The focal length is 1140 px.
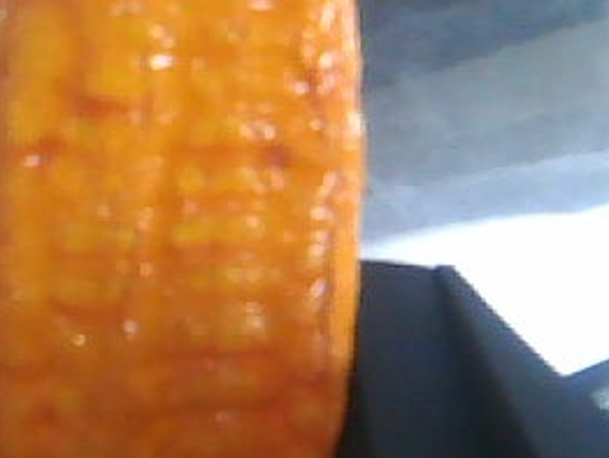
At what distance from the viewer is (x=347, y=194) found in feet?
0.304

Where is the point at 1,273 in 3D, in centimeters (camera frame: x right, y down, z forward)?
(-2.3, 0.4, 8.6)

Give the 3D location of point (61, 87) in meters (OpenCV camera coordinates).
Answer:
(-0.018, -0.010, 0.083)

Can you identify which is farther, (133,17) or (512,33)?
(512,33)

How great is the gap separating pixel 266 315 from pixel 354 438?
0.47 inches

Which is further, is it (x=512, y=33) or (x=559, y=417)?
(x=512, y=33)

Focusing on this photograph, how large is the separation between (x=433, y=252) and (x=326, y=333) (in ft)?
0.411

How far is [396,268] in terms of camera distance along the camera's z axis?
4.21 inches

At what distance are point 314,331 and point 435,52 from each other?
132mm

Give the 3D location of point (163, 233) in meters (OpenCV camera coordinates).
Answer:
(-0.010, 0.000, 0.086)

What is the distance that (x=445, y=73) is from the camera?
0.217 meters

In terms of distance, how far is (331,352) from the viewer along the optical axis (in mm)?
94

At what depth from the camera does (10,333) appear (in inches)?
3.40

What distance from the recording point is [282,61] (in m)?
0.088

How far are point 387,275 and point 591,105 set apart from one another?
13.9 cm

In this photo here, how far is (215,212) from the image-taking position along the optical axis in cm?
8.6

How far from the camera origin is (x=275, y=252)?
0.089m

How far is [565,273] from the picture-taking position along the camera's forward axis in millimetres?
231

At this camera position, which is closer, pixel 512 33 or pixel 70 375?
pixel 70 375

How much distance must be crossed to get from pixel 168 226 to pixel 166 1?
1.7cm
